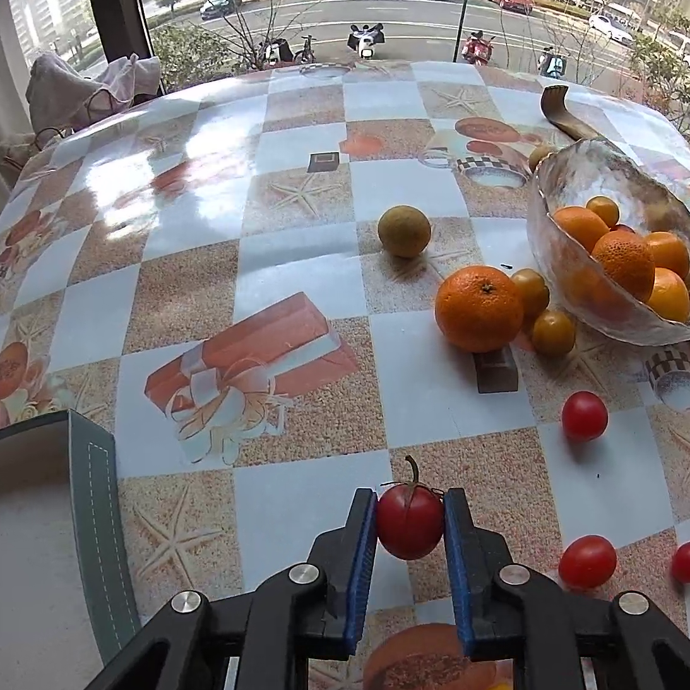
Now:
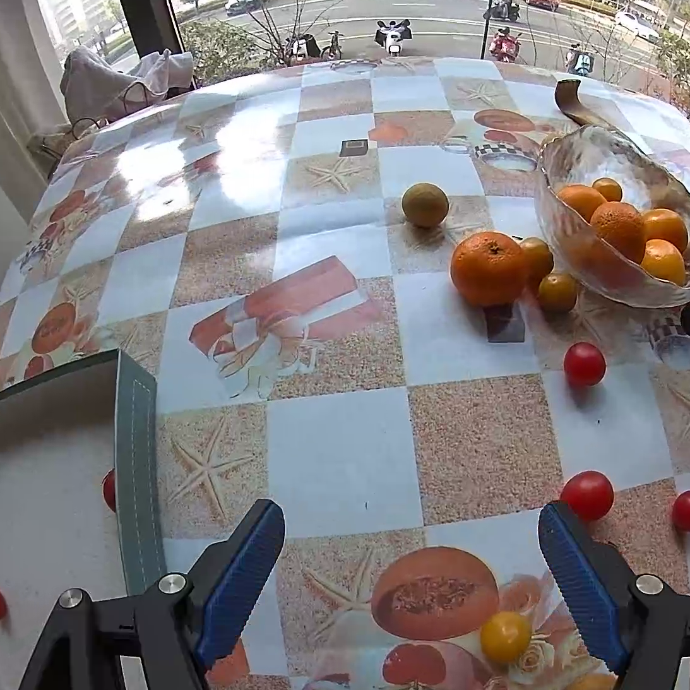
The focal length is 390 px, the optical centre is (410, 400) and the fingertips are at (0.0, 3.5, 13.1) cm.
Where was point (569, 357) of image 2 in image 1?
[569, 408]
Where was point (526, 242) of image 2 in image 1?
[519, 274]
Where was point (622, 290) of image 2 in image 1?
[624, 329]
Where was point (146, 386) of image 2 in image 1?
[102, 447]
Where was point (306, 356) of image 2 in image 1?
[273, 415]
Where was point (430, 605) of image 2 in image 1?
[424, 680]
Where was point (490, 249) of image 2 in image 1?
[481, 289]
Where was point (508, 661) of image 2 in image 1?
out of view
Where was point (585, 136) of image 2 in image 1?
[581, 151]
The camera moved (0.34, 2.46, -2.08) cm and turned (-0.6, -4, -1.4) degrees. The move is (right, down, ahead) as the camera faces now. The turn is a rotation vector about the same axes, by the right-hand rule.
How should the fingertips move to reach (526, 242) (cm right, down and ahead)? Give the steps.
Match in image 1: (519, 274)
Lens distortion: too large to triangulate
Depth by eye ≈ 19.0 cm
Right of the camera ≈ 6.2 cm
Down from the camera ≈ -8.5 cm
Offset = (right, down, depth) - fingertips = (6.2, -8.5, 19.0) - (0.0, 3.5, 13.1) = (6.2, -12.0, 5.9) cm
Would the fingertips close on that exact spot? no
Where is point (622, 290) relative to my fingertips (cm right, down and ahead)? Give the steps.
Match in image 1: (624, 329)
Lens distortion: noticeable, but triangulation still works here
Without the rotation = (624, 329) rotated by (0.6, 4, 1.4) degrees = (663, 327)
Disparity in x = 663 - 622 = 41 px
Pixels from centre = 663 - 410 = 253 px
Depth = (focal length × move right - pixels from centre × move ahead) / disparity = (390 × 0.34 - 253 × (-2.08)) / 41 = (132.6 - (-526.24)) / 41 = 658.84 / 41 = 16.1 cm
Right of the camera ≈ 10.1 cm
Down from the camera ≈ -5.2 cm
Offset = (right, down, depth) - fingertips = (10.1, -5.2, 16.1) - (0.0, 3.5, 13.1) = (10.1, -8.7, 3.0) cm
Would the fingertips close on that exact spot? no
